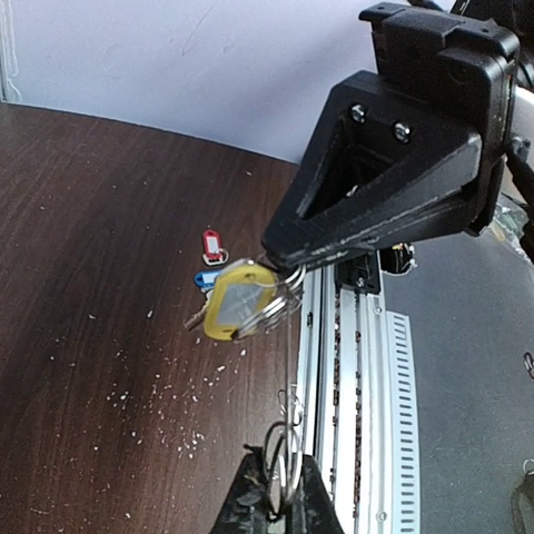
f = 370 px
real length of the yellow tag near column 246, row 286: 3.0 centimetres
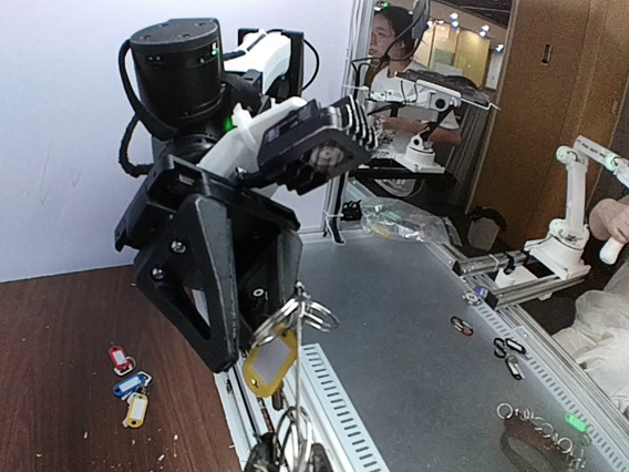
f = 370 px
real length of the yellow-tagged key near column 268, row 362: 3.2 centimetres
